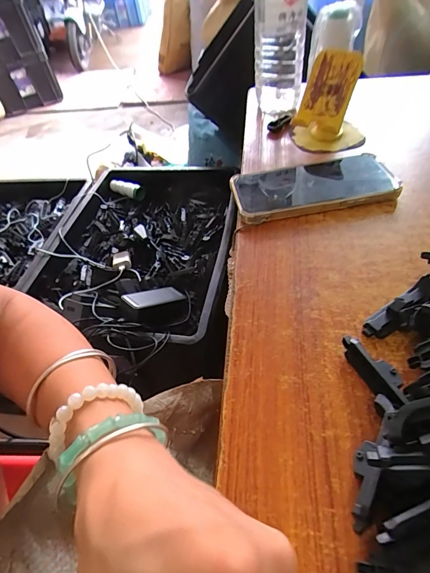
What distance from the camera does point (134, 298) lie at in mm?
667

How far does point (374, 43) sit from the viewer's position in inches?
51.56

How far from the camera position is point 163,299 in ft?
2.288

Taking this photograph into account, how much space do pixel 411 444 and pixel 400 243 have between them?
0.208 meters

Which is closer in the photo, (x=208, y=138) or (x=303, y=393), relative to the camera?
(x=303, y=393)

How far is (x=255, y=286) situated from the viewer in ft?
1.016

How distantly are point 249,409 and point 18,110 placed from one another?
2801mm

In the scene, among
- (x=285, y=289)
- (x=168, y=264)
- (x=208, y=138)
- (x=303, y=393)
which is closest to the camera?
(x=303, y=393)

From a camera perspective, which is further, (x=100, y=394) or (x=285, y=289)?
(x=285, y=289)

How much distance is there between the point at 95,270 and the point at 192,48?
71.01 inches

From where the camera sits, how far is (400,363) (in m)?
0.250

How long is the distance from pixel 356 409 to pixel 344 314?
0.077 metres

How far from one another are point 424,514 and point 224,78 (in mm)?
775

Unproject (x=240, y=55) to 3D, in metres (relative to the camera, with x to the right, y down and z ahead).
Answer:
(0.043, -0.387, 0.598)

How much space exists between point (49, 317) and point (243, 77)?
570 millimetres

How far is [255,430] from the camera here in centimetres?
22.7

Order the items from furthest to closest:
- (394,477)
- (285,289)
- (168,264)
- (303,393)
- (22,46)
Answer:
(22,46) → (168,264) → (285,289) → (303,393) → (394,477)

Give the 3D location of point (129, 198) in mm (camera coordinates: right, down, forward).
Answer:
(-246, -252, 1022)

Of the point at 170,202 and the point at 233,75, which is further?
the point at 170,202

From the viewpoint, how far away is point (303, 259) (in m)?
0.327

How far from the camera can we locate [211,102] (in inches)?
33.88

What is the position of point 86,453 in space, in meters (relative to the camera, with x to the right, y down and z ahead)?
(-0.056, 0.073, 0.156)

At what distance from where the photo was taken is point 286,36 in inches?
18.72
